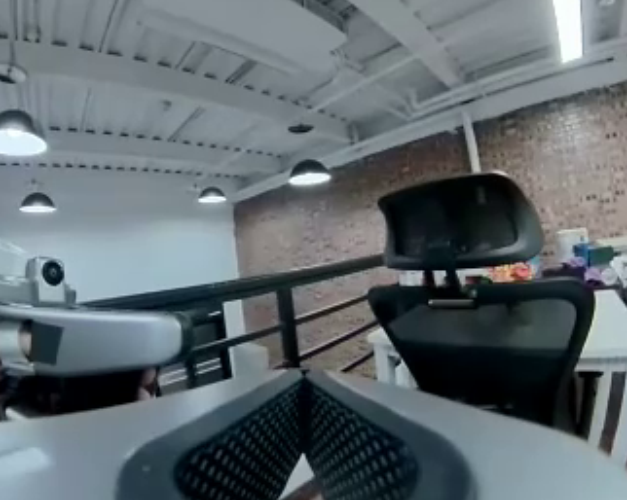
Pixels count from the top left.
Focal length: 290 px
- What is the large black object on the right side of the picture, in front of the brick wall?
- It is a black office chair with a headrest.
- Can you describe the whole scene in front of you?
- You are looking across an indoor workspace with a white beamed ceiling, hanging lamps and a brick wall. A black office chair stands in front of a white table with assorted colourful items on it, and a dark metal railing runs behind. Black, textured gripper fingers are visible at the bottom of the view.
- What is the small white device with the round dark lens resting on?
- It is on top of the grey and white arm-like structure at the left.
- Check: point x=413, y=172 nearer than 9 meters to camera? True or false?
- True.
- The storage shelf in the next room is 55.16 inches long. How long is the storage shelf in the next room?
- 55.16 inches
